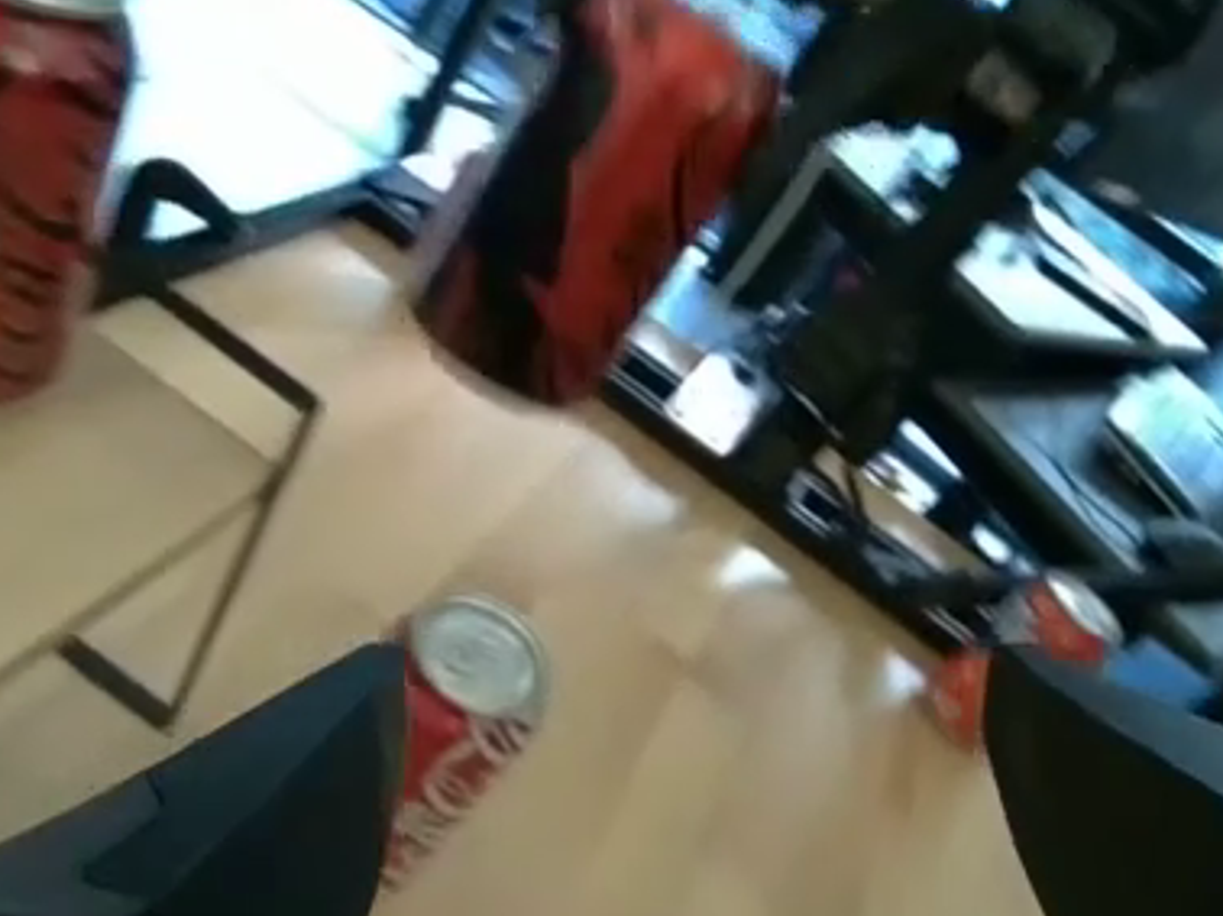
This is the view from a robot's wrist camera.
What's the camera's distance to the red aluminium cola can located at [639, 131], in inches? Tell me briefly. Answer: That's 11.1 inches.
is the red aluminium cola can located at [639, 131] over 5 inches wide Answer: no
Estimate the physical length of the red aluminium cola can located at [639, 131] from the picture. (in inches) Tell me briefly. Answer: Around 4.6 inches, longest side.
what is distance of the red canned beverage located at [473, 648] to the camera
(in inches) Tell me briefly. Answer: Roughly 14.4 inches from the viewpoint.
